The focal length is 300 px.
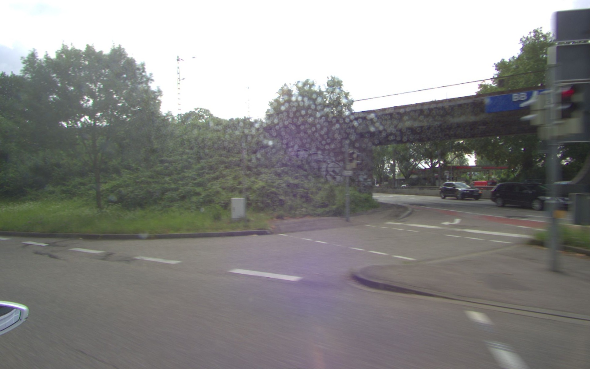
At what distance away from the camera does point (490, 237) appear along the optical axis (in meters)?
9.11

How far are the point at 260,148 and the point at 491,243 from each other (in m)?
17.0

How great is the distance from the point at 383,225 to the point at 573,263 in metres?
7.16

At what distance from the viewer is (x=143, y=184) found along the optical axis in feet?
64.9

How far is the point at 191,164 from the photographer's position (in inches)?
854

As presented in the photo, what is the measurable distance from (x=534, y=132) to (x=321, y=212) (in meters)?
10.9

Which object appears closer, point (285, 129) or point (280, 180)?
point (280, 180)

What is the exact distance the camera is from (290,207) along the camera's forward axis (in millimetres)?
16284

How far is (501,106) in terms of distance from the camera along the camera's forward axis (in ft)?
18.9

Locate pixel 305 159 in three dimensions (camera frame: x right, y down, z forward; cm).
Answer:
(83, -239, 2424)

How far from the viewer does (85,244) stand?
9.31 meters

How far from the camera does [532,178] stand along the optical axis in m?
47.4

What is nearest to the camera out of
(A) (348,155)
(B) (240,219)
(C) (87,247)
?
(C) (87,247)

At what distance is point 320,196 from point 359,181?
610 cm

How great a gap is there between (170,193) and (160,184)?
6.64ft

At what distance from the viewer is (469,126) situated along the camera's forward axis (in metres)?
22.5

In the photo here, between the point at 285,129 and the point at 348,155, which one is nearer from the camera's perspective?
the point at 348,155

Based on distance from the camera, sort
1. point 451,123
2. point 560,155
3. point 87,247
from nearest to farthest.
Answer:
1. point 87,247
2. point 451,123
3. point 560,155

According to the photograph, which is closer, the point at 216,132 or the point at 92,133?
the point at 92,133

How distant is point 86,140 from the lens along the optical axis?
53.9 feet

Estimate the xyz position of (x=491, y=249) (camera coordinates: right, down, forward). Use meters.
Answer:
(4.92, 1.42, 7.55)

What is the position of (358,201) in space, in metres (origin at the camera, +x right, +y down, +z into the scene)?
(4.19, 0.75, 19.90)

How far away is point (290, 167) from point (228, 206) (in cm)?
1003
